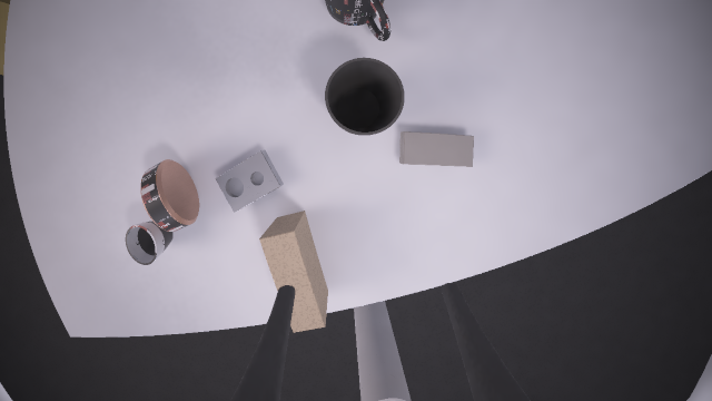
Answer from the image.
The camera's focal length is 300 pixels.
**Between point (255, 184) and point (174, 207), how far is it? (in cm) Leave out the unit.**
10

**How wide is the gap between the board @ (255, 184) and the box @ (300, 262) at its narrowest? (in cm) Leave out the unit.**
3

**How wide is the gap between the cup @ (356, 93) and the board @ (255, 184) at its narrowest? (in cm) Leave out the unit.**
10

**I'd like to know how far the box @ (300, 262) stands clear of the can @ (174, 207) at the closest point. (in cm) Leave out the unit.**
10

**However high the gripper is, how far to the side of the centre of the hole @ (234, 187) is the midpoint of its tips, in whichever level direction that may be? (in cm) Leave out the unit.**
14

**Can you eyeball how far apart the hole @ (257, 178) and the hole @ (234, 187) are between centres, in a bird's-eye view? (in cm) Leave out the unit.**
3

